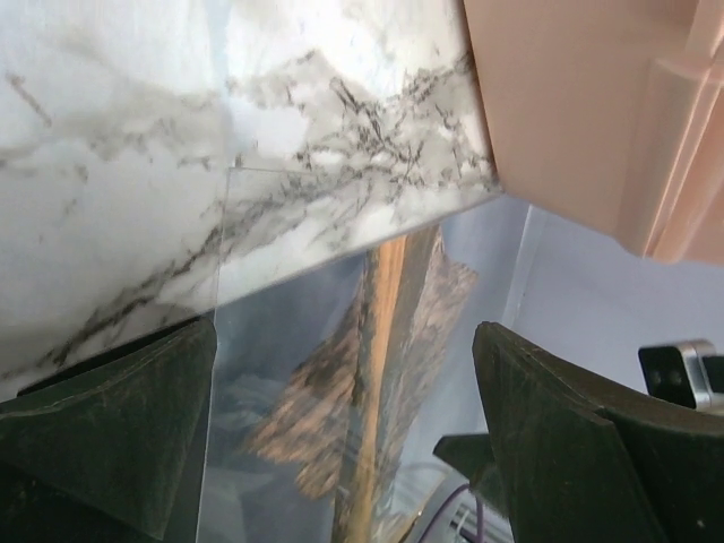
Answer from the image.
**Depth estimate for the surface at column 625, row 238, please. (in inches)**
10.4 inches

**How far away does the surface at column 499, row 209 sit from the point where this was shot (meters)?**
0.340 meters

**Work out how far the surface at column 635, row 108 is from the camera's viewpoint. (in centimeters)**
18.1 centimeters

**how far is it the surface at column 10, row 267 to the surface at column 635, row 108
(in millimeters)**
219 millimeters

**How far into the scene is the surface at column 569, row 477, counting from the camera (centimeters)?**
8.2 centimeters

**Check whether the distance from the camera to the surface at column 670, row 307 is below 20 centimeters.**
no

